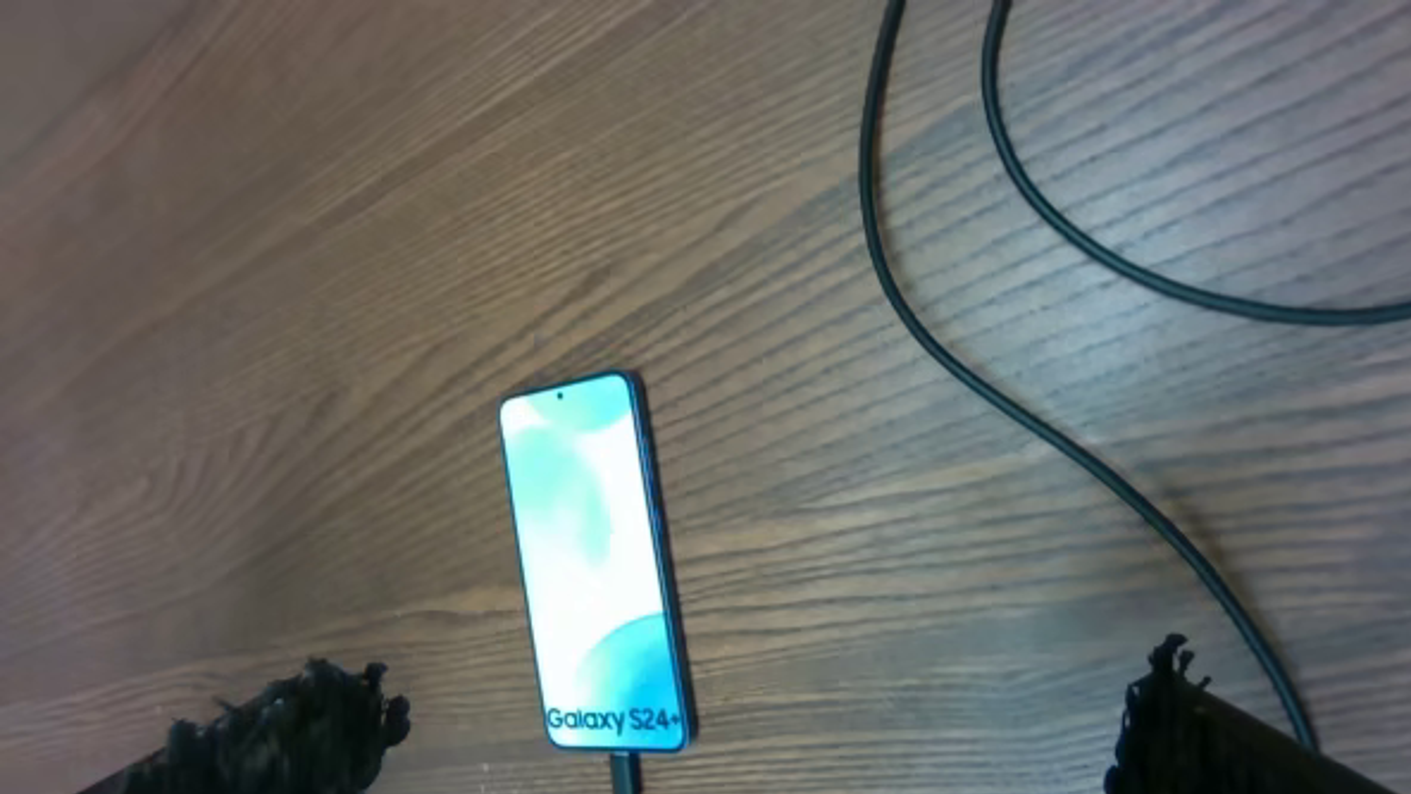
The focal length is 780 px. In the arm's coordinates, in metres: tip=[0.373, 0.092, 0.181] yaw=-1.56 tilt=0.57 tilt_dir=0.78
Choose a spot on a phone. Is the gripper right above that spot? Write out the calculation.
Phone: pixel (580, 461)
Where the gripper would land: (980, 511)
Gap right in the picture ~ -0.165 m
Gap up in the picture ~ 0.011 m
Picture right, in the arm's axes = (cos(yaw), sin(yaw)) = (cos(-1.56), sin(-1.56)) = (0.011, -1.000)
Picture up, in the arm's axes = (-sin(yaw), cos(yaw)) = (1.000, 0.011)
Move = gap right * picture right + gap up * picture up = -0.165 * (0.011, -1.000) + 0.011 * (1.000, 0.011) = (0.009, 0.165) m
New position = tip + move = (0.373, 0.092) + (0.009, 0.165) = (0.382, 0.257) m
Distance to move = sqrt(0.009**2 + 0.165**2) = 0.165 m
Lined up (within 0.02 m)? 0.165 >= 0.02, so no
